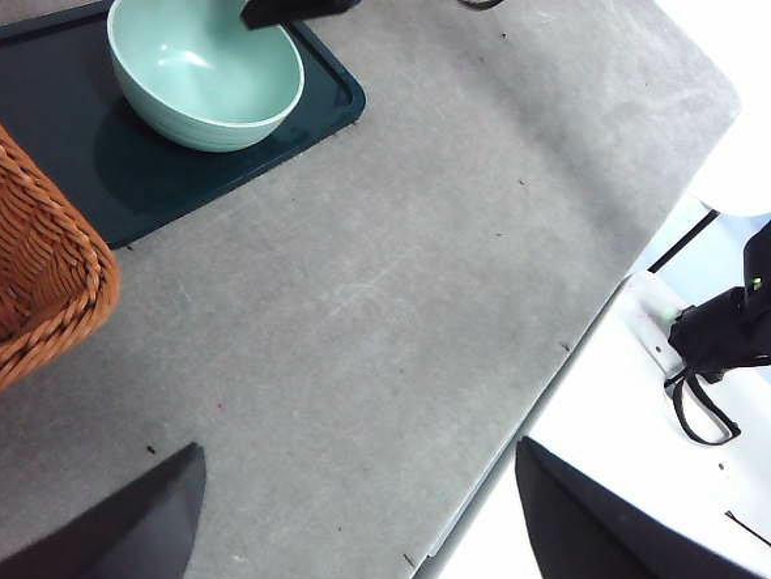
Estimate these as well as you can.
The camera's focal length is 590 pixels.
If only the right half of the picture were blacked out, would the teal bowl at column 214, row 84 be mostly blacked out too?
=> No.
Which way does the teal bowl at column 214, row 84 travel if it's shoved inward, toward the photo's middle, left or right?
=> Right.
